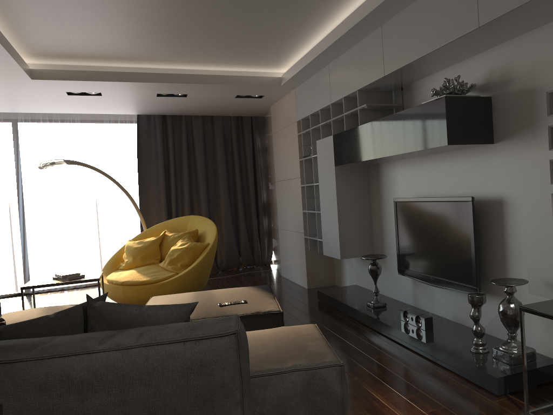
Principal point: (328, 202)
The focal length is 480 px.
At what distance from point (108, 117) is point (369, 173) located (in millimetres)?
4527

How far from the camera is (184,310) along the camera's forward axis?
7.12 ft

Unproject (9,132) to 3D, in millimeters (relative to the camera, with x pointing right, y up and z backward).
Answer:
(-4467, 982, -6659)

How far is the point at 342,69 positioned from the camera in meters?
4.54

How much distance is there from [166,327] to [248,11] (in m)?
2.78

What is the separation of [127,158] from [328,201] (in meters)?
3.94

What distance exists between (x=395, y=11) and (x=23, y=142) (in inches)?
228

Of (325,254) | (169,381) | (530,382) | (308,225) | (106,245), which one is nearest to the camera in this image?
(169,381)

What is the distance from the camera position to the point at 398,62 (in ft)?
11.8

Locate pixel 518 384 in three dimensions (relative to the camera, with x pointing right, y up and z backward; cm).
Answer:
(108, -103, -270)

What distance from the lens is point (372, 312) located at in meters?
4.21

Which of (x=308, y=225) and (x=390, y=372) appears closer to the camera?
(x=390, y=372)

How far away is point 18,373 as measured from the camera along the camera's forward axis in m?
1.72

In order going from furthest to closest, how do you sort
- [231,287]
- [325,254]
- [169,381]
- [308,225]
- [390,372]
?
1. [231,287]
2. [308,225]
3. [325,254]
4. [390,372]
5. [169,381]

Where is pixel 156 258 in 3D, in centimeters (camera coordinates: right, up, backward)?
(-206, -66, -569)

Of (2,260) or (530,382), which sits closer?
(530,382)

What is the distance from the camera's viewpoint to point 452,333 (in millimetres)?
3490

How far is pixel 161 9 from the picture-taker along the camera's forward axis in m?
3.67

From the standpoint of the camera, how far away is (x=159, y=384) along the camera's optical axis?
5.88 feet

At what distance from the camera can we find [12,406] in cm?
169

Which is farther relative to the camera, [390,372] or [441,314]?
[441,314]

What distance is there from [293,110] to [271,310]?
3.26 meters

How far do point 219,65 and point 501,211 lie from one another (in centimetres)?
356
